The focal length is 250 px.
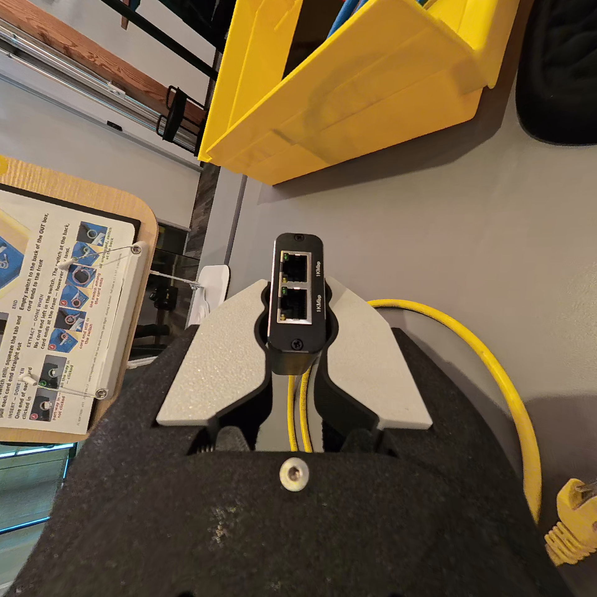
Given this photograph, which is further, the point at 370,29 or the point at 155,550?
the point at 370,29

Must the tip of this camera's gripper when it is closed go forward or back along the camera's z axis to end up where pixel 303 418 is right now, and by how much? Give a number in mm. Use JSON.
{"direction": "forward", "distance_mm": 81}

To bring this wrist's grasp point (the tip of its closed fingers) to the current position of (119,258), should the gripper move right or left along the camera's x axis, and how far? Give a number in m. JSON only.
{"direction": "left", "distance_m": 0.237}

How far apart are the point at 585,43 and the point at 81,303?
47.9 cm

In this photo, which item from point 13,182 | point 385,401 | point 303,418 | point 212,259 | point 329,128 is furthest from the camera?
point 212,259

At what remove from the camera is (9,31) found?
9.426 feet

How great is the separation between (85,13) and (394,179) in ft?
18.681

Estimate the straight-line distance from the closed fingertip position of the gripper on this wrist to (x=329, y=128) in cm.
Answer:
13.9

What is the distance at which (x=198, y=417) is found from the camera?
0.206 ft

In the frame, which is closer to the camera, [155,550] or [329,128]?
[155,550]

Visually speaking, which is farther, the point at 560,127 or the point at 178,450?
the point at 560,127

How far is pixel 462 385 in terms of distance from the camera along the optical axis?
14.2cm

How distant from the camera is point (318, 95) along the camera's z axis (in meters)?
0.163

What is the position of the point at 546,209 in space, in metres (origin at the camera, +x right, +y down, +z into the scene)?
(0.127, -0.046, 0.128)

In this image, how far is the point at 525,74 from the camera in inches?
5.32

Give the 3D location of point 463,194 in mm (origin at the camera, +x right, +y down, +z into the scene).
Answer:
(106, -67, 161)

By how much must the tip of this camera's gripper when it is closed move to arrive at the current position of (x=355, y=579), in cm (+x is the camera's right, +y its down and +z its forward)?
(1.0, 5.1, -10.6)

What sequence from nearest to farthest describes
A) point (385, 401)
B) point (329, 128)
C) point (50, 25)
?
point (385, 401), point (329, 128), point (50, 25)

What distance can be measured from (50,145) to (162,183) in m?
1.159

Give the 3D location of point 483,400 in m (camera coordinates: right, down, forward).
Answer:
(0.099, 0.055, 0.134)

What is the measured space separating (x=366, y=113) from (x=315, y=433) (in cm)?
25.3

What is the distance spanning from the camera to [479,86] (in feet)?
0.450

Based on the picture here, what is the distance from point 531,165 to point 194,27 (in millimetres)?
2623

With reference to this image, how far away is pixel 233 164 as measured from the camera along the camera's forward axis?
30.9 cm

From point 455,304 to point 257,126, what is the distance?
20.8cm

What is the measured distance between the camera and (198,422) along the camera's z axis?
6.2 centimetres

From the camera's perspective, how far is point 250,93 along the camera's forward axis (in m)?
0.332
